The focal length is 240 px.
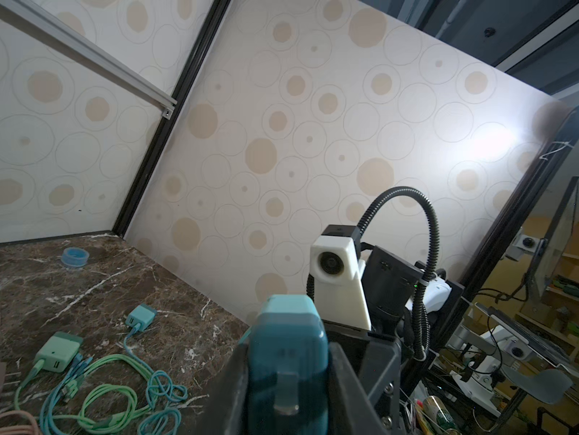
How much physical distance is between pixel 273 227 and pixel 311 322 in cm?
68.9

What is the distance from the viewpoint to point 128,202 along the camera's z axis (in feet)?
2.629

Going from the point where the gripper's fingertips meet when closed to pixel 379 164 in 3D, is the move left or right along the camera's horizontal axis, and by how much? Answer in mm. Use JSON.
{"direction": "right", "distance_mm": 267}

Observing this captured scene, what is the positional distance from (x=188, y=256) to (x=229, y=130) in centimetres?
41.3

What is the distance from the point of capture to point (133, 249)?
2.414 feet

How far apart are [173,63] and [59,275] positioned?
0.596m

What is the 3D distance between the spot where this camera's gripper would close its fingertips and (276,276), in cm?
69.8

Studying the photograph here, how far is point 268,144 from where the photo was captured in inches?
30.00

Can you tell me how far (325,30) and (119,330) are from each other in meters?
0.884

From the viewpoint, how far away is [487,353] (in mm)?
720

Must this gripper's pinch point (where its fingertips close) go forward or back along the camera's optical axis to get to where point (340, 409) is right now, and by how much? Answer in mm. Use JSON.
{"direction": "back", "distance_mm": 26}

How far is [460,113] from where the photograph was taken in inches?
27.24

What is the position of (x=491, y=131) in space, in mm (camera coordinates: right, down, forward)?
(563, -224, 685)

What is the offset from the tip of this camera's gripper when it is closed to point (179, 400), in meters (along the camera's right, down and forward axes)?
(-0.186, 0.240, 0.316)

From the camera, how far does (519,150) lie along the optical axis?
680 mm

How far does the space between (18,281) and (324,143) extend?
0.755 metres

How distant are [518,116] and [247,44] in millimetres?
799

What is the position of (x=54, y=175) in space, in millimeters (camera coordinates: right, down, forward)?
(-559, -93, 566)

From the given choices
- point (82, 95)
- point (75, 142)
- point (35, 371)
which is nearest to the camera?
point (35, 371)

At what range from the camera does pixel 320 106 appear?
737 millimetres

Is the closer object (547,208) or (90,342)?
(90,342)

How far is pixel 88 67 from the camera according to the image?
20.46 inches

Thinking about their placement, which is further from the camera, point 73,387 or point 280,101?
point 280,101

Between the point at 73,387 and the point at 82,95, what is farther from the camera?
the point at 82,95

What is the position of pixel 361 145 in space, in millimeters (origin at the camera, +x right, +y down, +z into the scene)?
(213, -199, 729)

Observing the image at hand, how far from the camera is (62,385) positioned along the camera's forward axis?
334 millimetres

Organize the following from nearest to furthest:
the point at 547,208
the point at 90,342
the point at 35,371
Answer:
the point at 35,371 → the point at 90,342 → the point at 547,208
